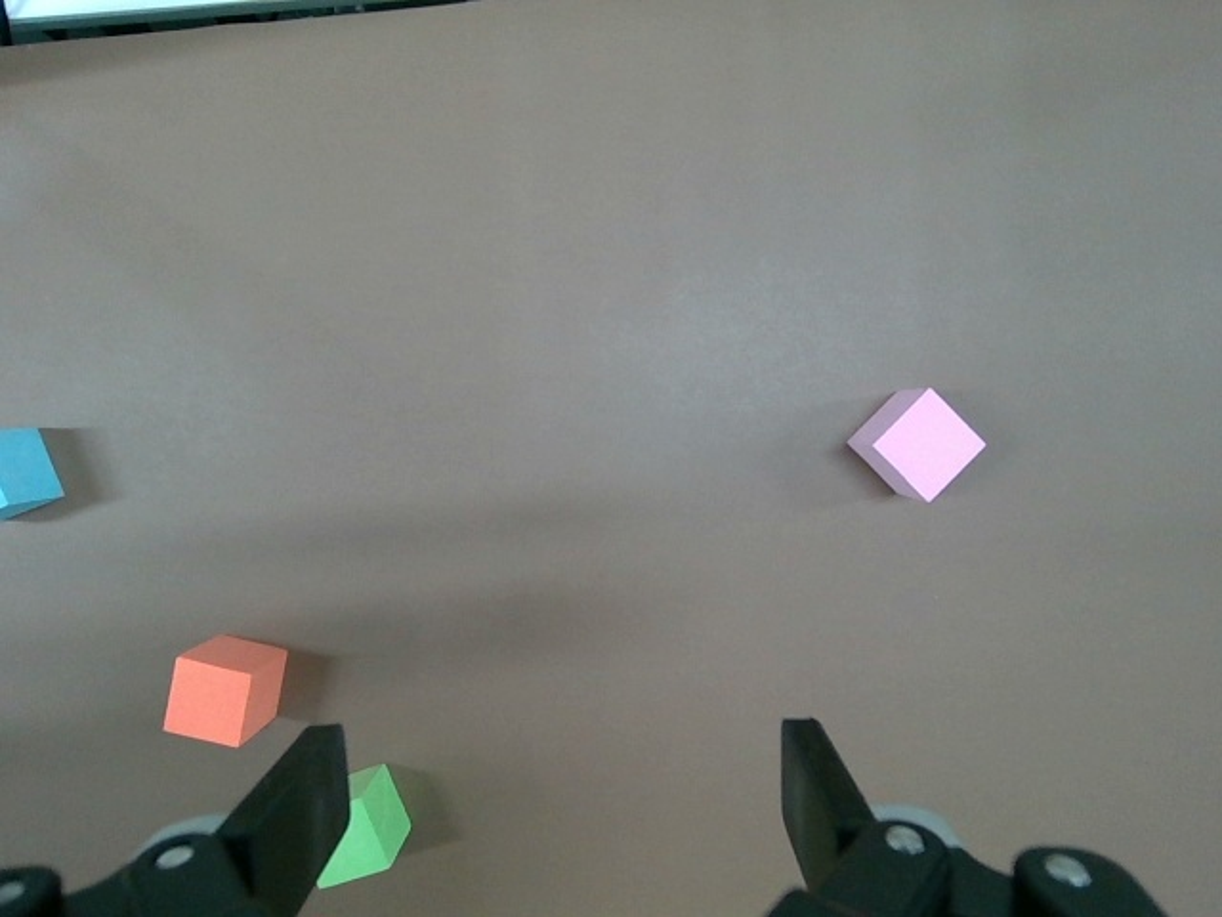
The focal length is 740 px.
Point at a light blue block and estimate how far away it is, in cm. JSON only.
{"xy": [31, 486], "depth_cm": 58.1}
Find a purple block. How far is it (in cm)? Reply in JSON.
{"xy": [919, 444], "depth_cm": 53.3}
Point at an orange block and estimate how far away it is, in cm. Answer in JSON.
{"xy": [226, 682], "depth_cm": 55.9}
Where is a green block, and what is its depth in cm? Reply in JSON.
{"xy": [379, 826], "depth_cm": 56.9}
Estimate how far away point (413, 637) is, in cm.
61.8
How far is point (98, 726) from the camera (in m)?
0.63
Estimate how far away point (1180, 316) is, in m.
0.58
